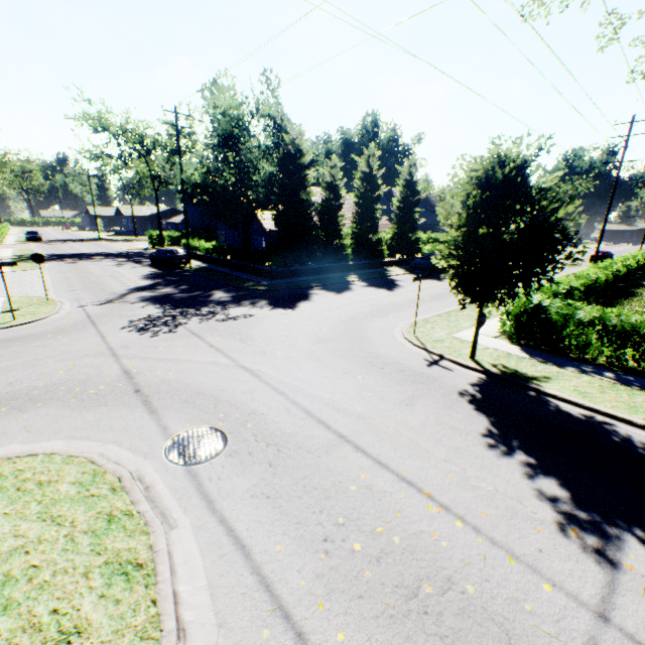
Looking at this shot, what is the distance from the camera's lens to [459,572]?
13.3 feet

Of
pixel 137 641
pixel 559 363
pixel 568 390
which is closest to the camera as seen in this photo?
pixel 137 641

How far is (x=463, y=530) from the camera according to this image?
4621 mm

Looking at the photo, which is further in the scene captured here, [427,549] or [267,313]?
[267,313]

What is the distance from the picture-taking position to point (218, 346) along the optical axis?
11102 millimetres

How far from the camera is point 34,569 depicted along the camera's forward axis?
3.87m

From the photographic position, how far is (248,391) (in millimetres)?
8203

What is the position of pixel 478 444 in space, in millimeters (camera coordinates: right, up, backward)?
(3119, -2453, -6461)

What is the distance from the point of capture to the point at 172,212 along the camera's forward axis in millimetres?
79062

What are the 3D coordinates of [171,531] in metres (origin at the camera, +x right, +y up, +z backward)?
(-2.11, -2.93, -4.52)

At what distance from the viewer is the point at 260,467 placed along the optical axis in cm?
573

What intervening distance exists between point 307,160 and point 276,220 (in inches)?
196

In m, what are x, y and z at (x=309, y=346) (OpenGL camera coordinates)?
(-0.44, -0.83, -11.31)

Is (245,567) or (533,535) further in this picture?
(533,535)

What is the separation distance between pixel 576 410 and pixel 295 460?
6.94 metres

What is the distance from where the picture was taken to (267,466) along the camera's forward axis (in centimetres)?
577

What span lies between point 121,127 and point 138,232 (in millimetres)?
31927

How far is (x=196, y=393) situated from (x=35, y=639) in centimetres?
501

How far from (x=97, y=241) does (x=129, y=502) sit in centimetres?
6510

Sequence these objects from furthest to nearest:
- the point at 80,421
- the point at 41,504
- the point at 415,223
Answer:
the point at 415,223 → the point at 80,421 → the point at 41,504

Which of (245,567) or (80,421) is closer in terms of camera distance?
(245,567)

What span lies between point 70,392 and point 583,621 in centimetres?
1021

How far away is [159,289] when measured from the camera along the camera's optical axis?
64.3 feet
